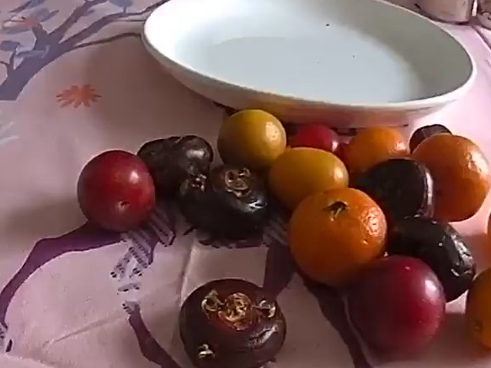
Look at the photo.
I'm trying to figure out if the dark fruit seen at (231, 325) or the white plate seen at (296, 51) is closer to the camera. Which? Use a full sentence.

In the comparison between the dark fruit seen at (231, 325) and the white plate seen at (296, 51), the closer to the camera is the dark fruit.

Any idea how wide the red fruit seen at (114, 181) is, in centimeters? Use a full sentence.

The true width of the red fruit seen at (114, 181) is 3.6 cm.

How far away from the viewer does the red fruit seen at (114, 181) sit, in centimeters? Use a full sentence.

In camera coordinates, the red fruit seen at (114, 181) has a depth of 23.9 cm.

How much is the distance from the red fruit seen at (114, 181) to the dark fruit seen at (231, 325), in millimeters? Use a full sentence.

The distance separating the red fruit seen at (114, 181) and the dark fruit seen at (231, 325) is roughly 92 mm.

